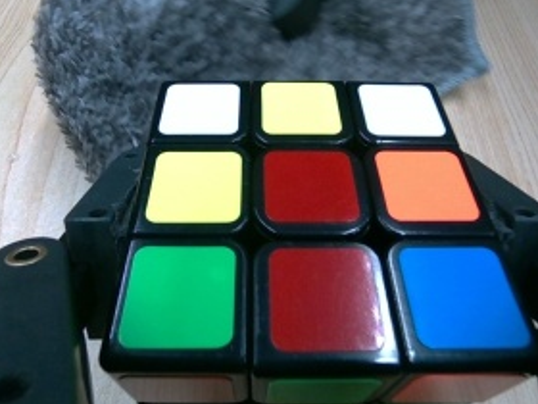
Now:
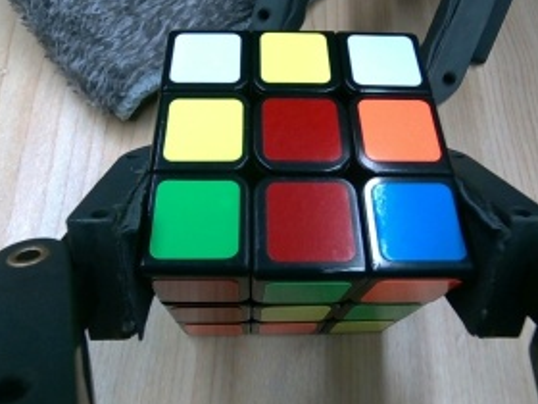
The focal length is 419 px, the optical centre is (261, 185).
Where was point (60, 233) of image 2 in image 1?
hidden
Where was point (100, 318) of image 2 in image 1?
on the gripper
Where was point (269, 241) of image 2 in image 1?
moved
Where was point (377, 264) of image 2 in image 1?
moved
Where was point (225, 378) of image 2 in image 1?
out of view
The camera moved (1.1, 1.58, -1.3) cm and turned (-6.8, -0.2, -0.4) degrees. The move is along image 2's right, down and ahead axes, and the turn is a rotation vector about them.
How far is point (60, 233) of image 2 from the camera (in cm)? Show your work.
Same point in image 1: hidden, so can't triangulate
Depth by eye ≈ 12.9 cm
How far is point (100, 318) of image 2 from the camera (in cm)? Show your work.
Same point in image 1: it moves with the camera, so can't triangulate
Depth by eye ≈ 7.3 cm
